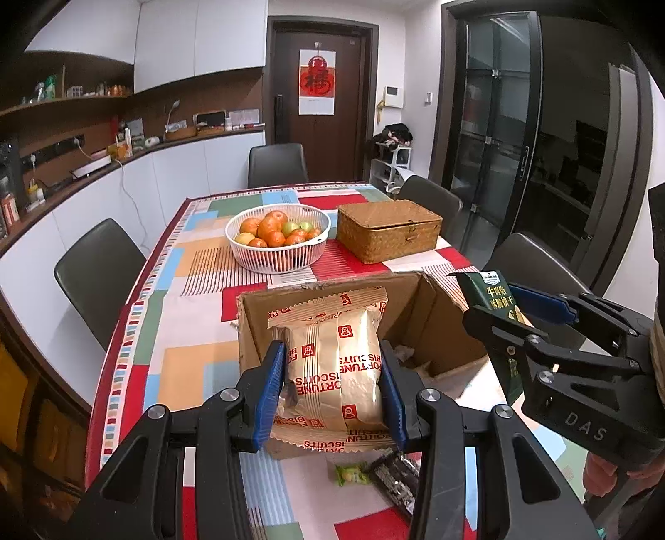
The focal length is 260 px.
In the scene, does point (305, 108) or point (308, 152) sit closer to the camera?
point (305, 108)

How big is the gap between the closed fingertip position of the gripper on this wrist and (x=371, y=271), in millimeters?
460

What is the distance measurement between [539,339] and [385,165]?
89.38 inches

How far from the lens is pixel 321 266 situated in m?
0.584

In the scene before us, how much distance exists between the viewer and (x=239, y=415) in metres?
0.074

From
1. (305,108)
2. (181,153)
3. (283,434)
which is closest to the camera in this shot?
(283,434)

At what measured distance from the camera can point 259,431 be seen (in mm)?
70

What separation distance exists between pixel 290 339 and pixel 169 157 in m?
2.033

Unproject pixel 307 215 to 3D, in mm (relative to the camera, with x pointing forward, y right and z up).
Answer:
(684, -61, 183)

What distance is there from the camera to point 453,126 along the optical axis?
1492 millimetres

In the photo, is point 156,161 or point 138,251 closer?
point 138,251

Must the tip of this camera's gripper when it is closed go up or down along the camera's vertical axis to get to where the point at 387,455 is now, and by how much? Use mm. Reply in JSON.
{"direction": "down", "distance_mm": 172}

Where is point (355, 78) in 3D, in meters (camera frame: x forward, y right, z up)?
(1.836, 0.243, 1.922)

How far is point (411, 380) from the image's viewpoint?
3.48 inches

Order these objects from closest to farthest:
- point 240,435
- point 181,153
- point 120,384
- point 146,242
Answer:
point 240,435
point 120,384
point 146,242
point 181,153

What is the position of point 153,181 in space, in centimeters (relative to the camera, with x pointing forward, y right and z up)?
(144.9, -129.6, 74.7)

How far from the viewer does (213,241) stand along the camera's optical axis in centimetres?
67.9

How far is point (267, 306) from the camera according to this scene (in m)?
0.282

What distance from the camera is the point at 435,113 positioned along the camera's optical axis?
60.24 inches

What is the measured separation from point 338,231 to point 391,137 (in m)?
1.785

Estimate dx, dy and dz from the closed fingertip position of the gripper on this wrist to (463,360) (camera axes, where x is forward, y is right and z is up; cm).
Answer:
(12.5, 15.5, -5.5)

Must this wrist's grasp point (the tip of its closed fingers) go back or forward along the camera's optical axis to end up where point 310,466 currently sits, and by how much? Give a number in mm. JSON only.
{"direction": "forward", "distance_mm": 120}

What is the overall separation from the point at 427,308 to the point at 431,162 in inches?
73.59

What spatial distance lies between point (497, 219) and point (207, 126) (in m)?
2.193

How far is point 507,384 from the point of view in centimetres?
10.7

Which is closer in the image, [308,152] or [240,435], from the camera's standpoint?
[240,435]

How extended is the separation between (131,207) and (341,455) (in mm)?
1646
